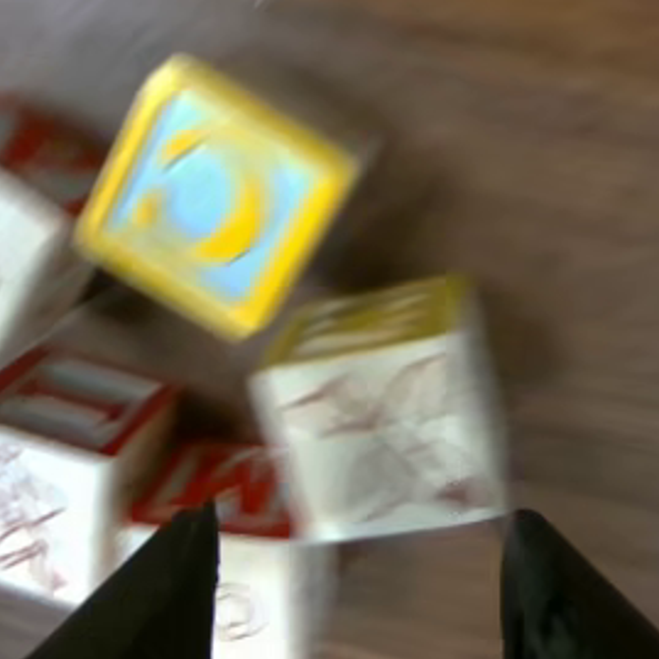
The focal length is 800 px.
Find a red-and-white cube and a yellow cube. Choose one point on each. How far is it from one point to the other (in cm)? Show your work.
Red-and-white cube: pixel (278, 567), depth: about 12.2 cm
Yellow cube: pixel (224, 187), depth: about 10.6 cm
Difference across the image: about 5.7 cm
Depth difference = 12.2 - 10.6 = 1.6 cm
Distance = sqrt(difference across the image^2 + depth difference^2) = sqrt(5.7^2 + 1.6^2) = 5.9 cm
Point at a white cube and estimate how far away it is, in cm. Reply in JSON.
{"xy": [55, 432], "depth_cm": 12.6}
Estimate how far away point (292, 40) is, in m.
0.128
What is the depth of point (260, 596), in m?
0.123
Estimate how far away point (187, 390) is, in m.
0.150
